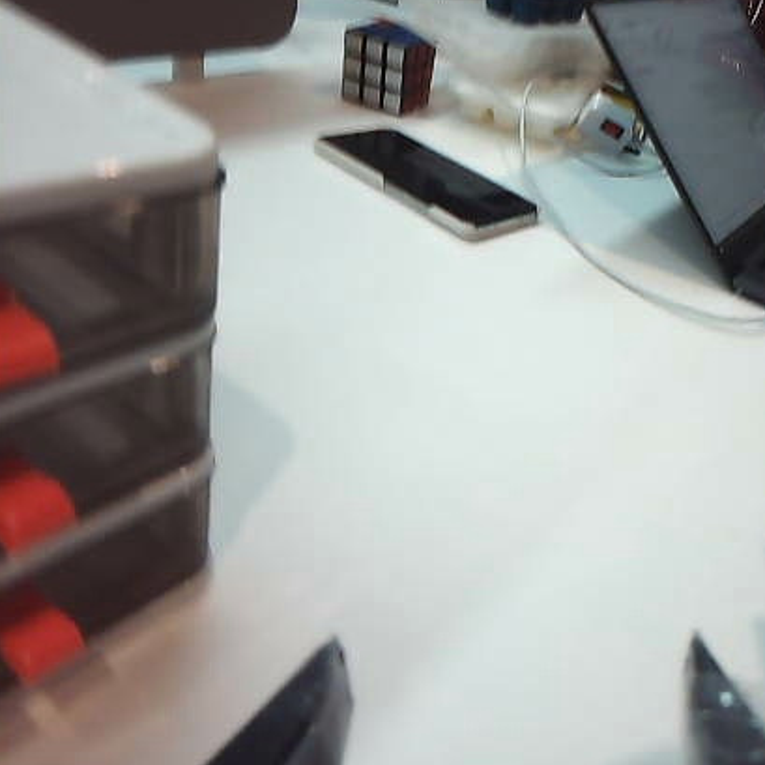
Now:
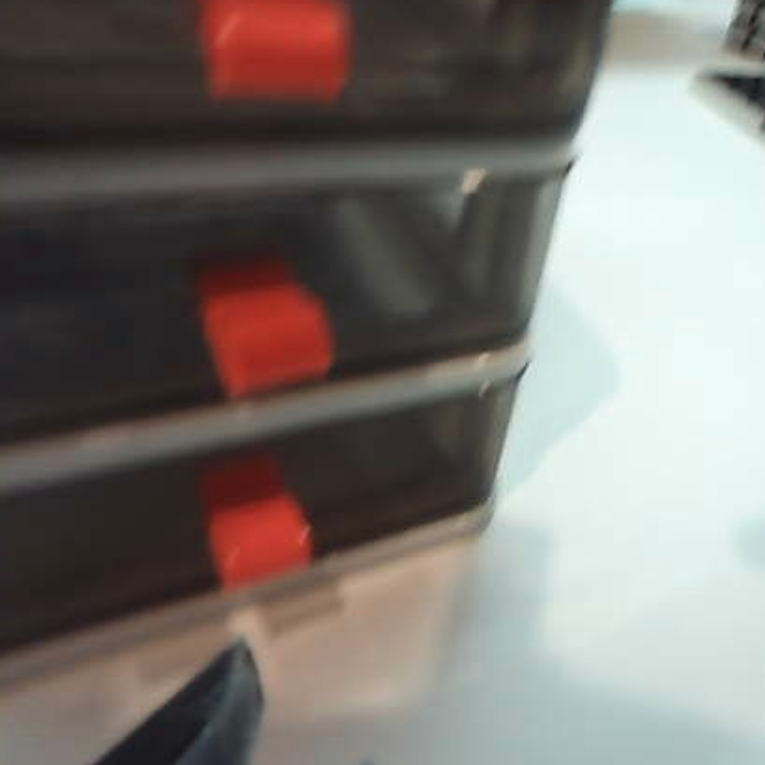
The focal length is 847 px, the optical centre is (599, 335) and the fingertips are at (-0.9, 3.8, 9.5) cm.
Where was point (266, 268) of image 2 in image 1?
[13, 463]
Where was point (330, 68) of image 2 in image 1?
[48, 357]
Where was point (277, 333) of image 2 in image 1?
[35, 508]
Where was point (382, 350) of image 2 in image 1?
[106, 487]
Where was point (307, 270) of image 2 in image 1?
[40, 452]
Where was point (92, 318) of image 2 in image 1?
out of view
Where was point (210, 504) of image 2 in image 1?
out of view
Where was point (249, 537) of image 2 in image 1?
[34, 642]
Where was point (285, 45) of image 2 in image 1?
[20, 355]
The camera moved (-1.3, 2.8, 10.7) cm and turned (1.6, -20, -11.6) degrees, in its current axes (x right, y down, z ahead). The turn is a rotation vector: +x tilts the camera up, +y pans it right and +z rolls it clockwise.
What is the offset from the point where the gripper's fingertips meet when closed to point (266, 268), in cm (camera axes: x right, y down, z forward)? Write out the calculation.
Match in image 1: (13, 463)
Lens distortion: small
Corrected for the turn = (13, 463) rotated by (-1.6, 20, 11.6) degrees = (362, 390)
Shift in y = 390 - 268 = 122 px
Pixels from centre = 390 - 335 = 55 px
Depth = (focal length * move down - pixels from centre * move ahead) / shift = (847 * 2.8 - 55 * 10.7) / 122 = (2371.6 - 588.5) / 122 = 1783.1 / 122 = 14.6 cm
Right of the camera = (x - centre x) * depth / focal length = (266 - 599) * 14.6 / 847 = -5.7 cm
Down from the camera = (y - centre y) * depth / focal length = (268 - 335) * 14.6 / 847 = -1.2 cm
Offset = (right, down, depth) - fingertips = (-5.7, -1.2, 14.6) - (-0.9, 3.8, 9.5) = (-4.8, -5.0, 5.1) cm
Between the fingers? no
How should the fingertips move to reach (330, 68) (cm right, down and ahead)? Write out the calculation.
Match in image 1: (48, 357)
Lens distortion: small
Corrected for the turn = (48, 357) rotated by (-1.6, 20, 11.6) degrees = (405, 308)
Shift in y = 308 - 68 = 240 px
Pixels from centre = 308 - 335 = -27 px
Depth = (focal length * move down - pixels from centre * move ahead) / shift = (847 * 2.8 - (-27) * 10.7) / 240 = (2371.6 - (-288.9)) / 240 = 2660.5 / 240 = 11.1 cm
Right of the camera = (x - centre x) * depth / focal length = (330 - 599) * 11.1 / 847 = -3.5 cm
Down from the camera = (y - centre y) * depth / focal length = (68 - 335) * 11.1 / 847 = -3.5 cm
Offset = (right, down, depth) - fingertips = (-3.5, -3.5, 11.1) - (-0.9, 3.8, 9.5) = (-2.6, -7.3, 1.6) cm
Between the fingers? no
